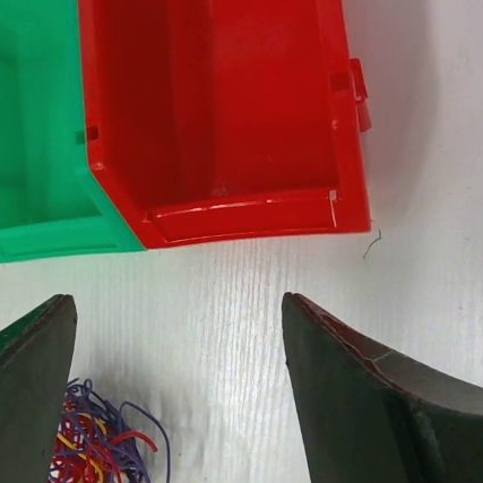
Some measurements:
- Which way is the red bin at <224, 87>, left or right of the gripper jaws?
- Right
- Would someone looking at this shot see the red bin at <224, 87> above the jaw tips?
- Yes
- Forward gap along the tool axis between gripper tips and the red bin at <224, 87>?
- 0.170 m
